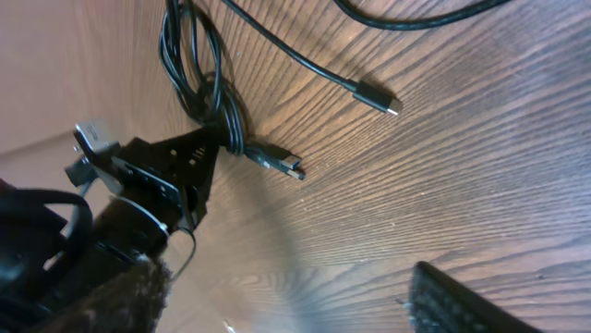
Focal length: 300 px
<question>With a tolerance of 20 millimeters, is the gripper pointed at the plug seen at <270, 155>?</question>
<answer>no</answer>
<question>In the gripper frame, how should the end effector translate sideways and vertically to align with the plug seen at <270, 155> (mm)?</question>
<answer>24 left, 43 down</answer>
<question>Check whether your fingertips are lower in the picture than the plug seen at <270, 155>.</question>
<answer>yes</answer>
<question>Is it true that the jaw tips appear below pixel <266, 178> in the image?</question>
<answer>yes</answer>
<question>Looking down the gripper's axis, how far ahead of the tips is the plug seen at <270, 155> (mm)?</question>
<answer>198</answer>
